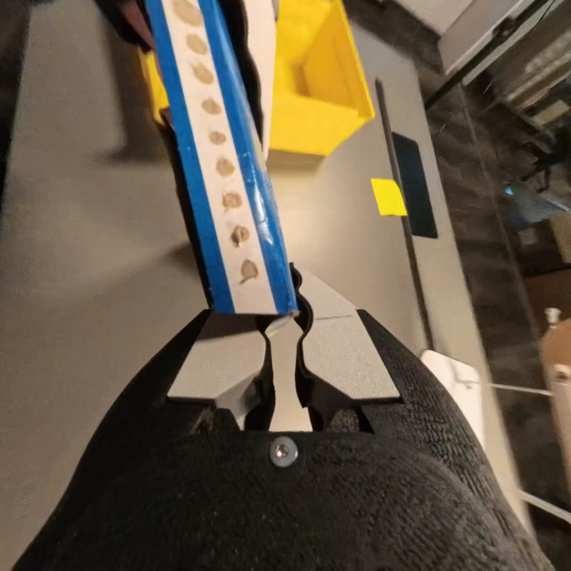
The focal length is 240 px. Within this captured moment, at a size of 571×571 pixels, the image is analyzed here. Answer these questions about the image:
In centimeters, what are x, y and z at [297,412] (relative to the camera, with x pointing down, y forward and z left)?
(16.6, 31.3, -1.6)

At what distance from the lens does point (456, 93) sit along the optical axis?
251.9 cm

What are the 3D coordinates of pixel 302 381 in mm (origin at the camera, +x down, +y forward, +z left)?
(30, 73, -5)

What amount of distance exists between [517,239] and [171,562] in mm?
3315

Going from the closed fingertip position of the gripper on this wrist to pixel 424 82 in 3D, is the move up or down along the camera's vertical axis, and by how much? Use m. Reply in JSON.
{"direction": "up", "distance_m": 1.880}

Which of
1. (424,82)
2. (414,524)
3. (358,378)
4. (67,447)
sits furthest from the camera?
(424,82)

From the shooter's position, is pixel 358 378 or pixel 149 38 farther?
pixel 149 38

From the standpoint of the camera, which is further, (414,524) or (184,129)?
(184,129)

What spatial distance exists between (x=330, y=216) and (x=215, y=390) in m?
0.39

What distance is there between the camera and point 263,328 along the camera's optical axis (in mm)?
100

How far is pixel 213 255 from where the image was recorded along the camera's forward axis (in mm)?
79

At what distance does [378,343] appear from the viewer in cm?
8.1

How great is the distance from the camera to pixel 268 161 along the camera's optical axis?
0.38 m

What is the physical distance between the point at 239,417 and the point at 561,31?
4.06m

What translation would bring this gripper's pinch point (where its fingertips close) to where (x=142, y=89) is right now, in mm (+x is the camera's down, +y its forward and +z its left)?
(-244, 162, 188)

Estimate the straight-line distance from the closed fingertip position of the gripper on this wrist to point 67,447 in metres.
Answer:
0.26

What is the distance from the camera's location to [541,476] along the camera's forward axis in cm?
159.6

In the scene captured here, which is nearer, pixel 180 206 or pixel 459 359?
pixel 180 206

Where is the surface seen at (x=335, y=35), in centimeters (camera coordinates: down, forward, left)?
(-40.4, 38.7, -8.0)

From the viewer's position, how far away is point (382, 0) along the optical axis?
2.07 metres

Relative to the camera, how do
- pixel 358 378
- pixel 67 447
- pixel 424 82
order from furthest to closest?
pixel 424 82, pixel 67 447, pixel 358 378

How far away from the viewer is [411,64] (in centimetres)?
66.2

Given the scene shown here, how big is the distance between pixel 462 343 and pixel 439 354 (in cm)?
8.7

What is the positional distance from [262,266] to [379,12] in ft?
10.70

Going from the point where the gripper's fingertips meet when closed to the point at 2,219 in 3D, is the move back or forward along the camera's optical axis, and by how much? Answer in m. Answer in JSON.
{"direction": "forward", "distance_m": 0.076}

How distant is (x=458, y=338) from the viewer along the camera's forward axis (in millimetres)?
493

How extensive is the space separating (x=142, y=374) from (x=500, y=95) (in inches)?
159.18
